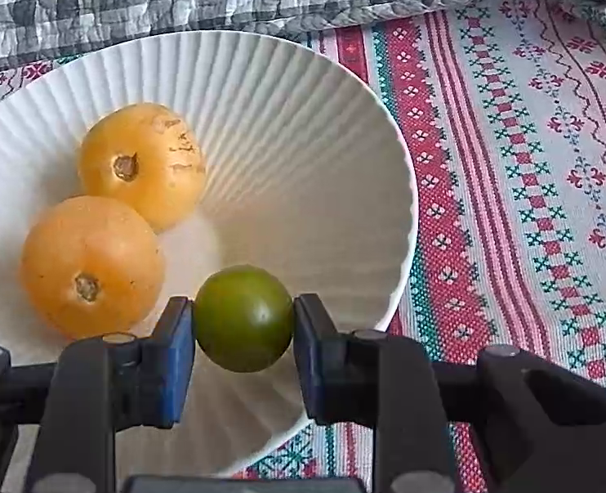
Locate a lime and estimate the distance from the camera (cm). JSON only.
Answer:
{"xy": [244, 316], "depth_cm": 13.3}

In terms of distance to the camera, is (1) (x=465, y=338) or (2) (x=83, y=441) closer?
(2) (x=83, y=441)

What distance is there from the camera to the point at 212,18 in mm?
308

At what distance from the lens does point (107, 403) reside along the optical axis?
0.076 m

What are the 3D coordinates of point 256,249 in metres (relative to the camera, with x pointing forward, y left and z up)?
(0.226, 0.017, -0.001)

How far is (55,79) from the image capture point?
10.57 inches

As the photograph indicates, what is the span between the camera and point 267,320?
134 mm

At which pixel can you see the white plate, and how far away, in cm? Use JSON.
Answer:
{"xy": [313, 139], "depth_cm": 23.1}

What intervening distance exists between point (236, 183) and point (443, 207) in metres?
0.083

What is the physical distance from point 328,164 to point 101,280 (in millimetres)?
91

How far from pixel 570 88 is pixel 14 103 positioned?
10.53 inches

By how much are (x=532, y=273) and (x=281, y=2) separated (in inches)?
7.49

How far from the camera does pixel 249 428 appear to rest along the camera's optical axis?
6.25 inches

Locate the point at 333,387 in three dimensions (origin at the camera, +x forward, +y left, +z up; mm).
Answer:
(101, -5, -24)

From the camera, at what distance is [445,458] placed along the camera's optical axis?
0.067m

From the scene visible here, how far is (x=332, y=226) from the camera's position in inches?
8.15

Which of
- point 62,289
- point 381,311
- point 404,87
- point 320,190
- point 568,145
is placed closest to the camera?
point 381,311

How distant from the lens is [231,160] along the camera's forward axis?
0.248 metres

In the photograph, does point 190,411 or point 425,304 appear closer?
point 190,411
